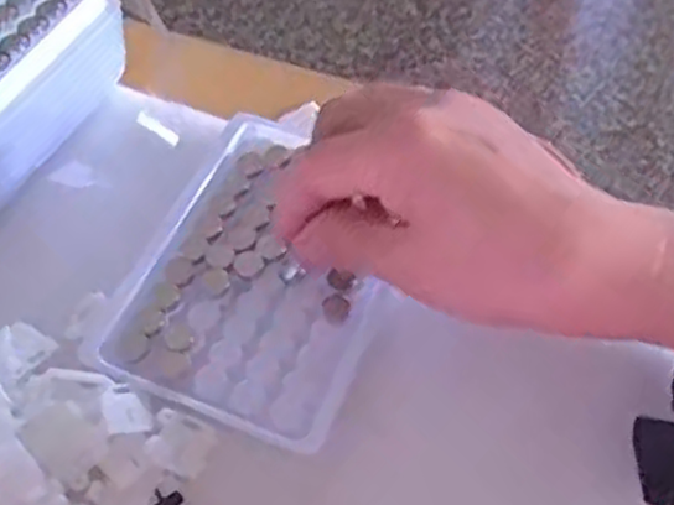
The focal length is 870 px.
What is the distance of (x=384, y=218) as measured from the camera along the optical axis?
28.1 cm

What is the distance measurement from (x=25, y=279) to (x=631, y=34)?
4.254ft

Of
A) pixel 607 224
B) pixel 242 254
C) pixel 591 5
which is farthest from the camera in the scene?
pixel 591 5

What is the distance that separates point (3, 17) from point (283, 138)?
12.3 cm

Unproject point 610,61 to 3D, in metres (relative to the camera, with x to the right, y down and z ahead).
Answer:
(0.440, -0.308, 1.386)

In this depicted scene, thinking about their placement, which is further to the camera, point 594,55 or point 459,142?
point 594,55

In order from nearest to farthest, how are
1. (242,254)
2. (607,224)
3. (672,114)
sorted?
(607,224) < (242,254) < (672,114)

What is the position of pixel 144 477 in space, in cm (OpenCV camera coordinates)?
(-6.5, 7.6, 29.4)

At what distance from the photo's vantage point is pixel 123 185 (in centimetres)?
36.7

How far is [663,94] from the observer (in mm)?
1335

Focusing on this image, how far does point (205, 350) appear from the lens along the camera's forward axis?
320 mm

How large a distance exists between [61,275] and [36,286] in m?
0.010

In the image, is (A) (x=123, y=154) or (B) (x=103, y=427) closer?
(B) (x=103, y=427)

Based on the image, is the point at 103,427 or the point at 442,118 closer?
the point at 442,118

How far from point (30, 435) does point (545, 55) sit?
121.4 centimetres

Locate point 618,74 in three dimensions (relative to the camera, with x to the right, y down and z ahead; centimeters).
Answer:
(44.5, -28.1, 135.8)

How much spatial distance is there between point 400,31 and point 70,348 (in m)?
1.195

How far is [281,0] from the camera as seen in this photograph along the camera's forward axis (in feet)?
4.879

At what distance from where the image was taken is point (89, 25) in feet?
1.208

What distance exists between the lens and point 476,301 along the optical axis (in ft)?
0.903

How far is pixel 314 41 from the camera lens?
1.435m

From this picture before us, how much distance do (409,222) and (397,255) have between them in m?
0.013

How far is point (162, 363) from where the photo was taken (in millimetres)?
316
